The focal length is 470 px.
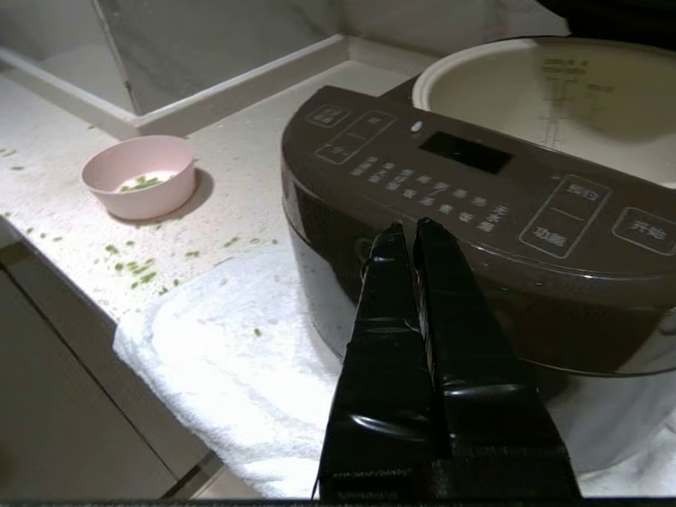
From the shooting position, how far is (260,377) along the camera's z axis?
1.161ft

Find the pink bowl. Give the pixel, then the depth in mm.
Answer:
[140, 175], 585 mm

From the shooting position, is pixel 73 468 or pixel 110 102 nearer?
pixel 110 102

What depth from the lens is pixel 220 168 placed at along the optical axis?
1.947ft

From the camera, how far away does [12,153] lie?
0.66 metres

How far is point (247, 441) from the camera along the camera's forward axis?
0.32m

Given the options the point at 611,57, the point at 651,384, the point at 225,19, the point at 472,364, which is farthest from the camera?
the point at 225,19

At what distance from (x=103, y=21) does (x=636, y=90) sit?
55.8 centimetres

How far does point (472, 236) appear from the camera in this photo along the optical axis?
174 mm

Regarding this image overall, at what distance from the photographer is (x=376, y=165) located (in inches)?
8.46

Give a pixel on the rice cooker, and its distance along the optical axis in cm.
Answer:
(493, 283), 16.3 cm

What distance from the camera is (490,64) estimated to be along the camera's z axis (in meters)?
0.38

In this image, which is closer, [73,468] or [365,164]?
[365,164]

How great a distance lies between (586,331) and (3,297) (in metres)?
0.68

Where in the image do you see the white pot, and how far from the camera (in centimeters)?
(609, 104), 38.8 centimeters

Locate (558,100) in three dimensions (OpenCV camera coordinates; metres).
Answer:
(0.200, -0.139, 0.404)

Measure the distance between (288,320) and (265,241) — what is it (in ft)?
0.37

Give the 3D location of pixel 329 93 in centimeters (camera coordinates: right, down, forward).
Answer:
(-0.5, -9.0, 26.4)

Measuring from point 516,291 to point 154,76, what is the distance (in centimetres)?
58.9

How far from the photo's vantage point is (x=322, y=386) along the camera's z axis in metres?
0.34
